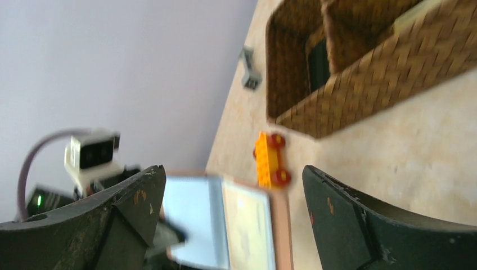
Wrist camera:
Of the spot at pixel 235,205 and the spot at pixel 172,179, the spot at pixel 172,179 is higher.
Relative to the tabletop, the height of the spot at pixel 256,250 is 11.1 cm.
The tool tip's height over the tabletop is 16.6 cm.
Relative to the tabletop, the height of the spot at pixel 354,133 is 0.0 cm.
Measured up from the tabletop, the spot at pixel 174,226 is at 16.3 cm.
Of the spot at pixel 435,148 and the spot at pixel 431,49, the spot at pixel 431,49 is higher.
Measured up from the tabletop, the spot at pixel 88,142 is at 26.8 cm.
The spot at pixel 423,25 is 7.4 cm above the tabletop.
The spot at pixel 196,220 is 14.8 cm above the tabletop.
